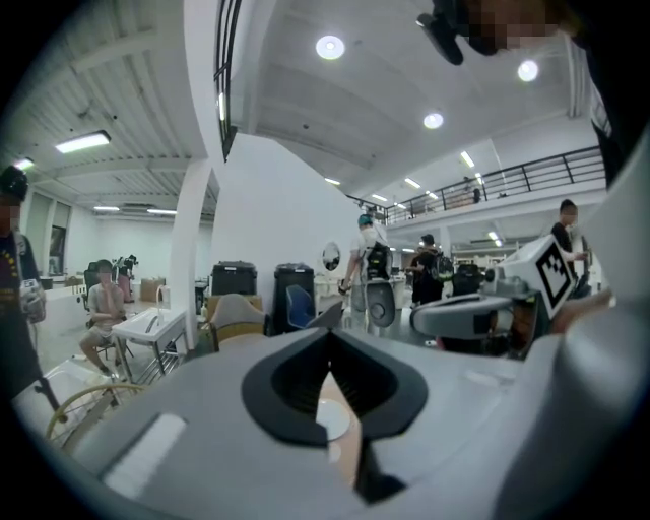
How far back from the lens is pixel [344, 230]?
I'd say 11.9 ft.
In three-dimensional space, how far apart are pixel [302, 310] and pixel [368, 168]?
Looks like 25.4 ft.
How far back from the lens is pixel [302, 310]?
Estimated at 6.1 ft.
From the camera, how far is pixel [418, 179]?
Looks like 22.9 ft.
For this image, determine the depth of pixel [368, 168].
About 23.4 ft from the camera.
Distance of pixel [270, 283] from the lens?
It's about 8.8 ft away.
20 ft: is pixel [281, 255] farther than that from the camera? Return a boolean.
False
